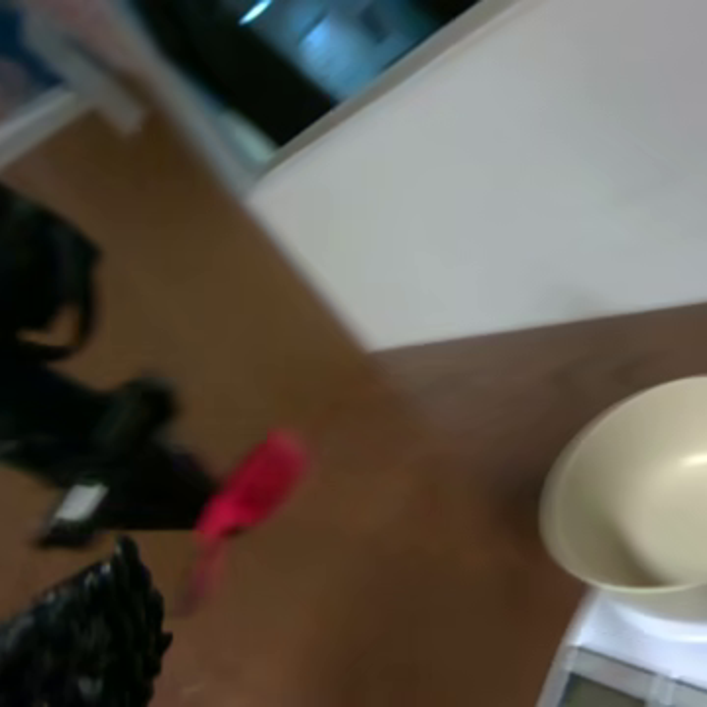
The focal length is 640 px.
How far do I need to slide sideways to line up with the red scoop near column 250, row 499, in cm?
I'd say 11.6 cm to the left.
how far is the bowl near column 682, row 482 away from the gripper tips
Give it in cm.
The fingertips are 40.6 cm from the bowl near column 682, row 482.
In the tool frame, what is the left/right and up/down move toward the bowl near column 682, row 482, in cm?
In the gripper's frame, pointing the fingers straight at the bowl near column 682, row 482 calls for a shift of 16.6 cm to the right and 20.6 cm down.
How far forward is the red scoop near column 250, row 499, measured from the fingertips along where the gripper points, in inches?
Still 8.9 in.
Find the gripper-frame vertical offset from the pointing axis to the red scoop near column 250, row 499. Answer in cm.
The up/down move of the end effector in its own frame that lines it up with the red scoop near column 250, row 499 is 16.0 cm down.
